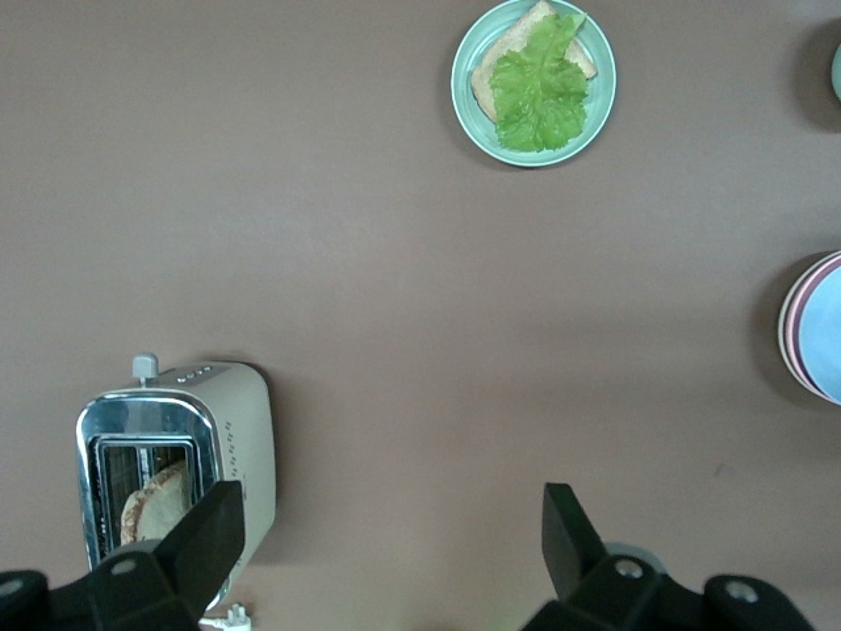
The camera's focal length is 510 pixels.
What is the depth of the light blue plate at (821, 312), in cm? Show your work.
Actual span ≈ 12.7 cm
Edges: (819, 283), (819, 389)
Span in pixels = 389 - 283 = 106 px
Depth = focal length · actual span / span in pixels = 510 · 12.7 / 106 = 61.1 cm
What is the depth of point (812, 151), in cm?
63.1
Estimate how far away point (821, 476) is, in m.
0.677
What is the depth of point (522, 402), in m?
0.680
